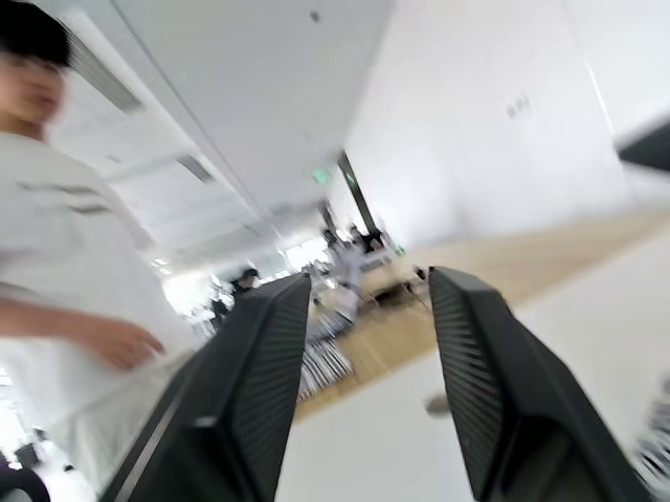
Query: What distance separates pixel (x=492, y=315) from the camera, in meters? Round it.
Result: 0.07
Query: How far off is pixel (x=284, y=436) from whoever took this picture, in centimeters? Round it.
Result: 7
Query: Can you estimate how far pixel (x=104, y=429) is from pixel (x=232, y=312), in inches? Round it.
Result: 29
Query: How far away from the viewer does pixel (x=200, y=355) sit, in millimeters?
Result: 62
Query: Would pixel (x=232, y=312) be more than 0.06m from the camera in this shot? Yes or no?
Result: yes
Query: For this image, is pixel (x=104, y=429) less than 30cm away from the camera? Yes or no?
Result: no
